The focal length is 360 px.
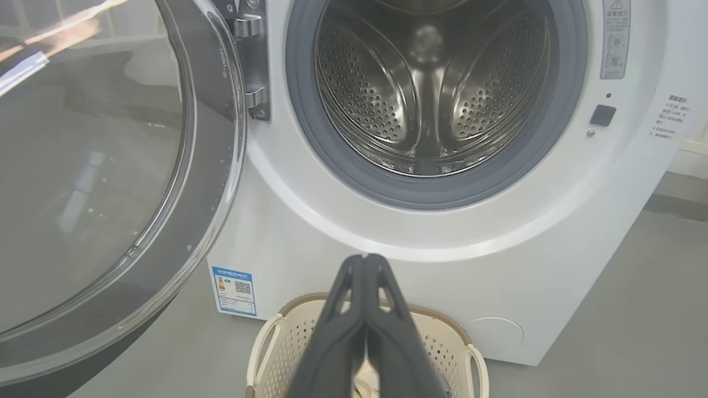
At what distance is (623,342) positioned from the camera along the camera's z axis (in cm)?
67.2

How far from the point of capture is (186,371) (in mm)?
559

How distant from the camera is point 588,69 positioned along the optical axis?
0.357m

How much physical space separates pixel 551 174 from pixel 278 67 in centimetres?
34.1

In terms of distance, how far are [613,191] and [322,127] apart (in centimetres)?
35.0

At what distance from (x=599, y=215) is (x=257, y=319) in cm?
54.9

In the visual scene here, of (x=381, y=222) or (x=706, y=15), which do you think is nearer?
(x=706, y=15)

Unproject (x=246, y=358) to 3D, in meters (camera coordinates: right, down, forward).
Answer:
(-0.170, 0.256, 0.586)

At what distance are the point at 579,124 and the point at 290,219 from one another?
0.369 metres

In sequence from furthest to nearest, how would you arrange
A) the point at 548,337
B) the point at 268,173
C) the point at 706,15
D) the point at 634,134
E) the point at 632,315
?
the point at 632,315 > the point at 548,337 > the point at 268,173 > the point at 634,134 > the point at 706,15

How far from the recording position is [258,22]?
1.228ft

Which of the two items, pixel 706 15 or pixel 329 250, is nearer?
pixel 706 15

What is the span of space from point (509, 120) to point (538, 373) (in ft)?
1.496

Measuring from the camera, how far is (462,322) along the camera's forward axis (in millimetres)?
558

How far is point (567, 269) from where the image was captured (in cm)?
47.2

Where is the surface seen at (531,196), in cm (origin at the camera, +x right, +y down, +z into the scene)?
(22.3, -0.3, 44.1)

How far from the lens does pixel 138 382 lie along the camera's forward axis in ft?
1.759

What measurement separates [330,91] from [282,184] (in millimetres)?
136

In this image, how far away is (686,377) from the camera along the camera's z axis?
611 mm

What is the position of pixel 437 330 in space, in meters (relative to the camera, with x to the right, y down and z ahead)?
(0.126, 0.197, 0.532)

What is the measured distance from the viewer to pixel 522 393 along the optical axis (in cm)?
56.7

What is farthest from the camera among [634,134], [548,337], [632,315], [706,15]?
[632,315]

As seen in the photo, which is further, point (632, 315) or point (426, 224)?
point (632, 315)
